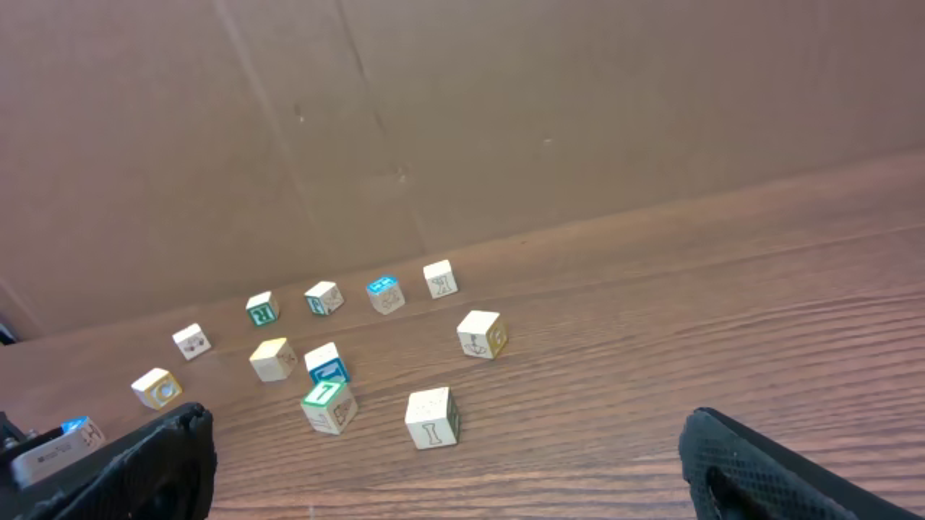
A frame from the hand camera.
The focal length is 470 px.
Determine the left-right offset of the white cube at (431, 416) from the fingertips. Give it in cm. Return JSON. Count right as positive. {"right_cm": -2.0}
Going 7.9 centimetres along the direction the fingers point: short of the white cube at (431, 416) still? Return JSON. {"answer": true}
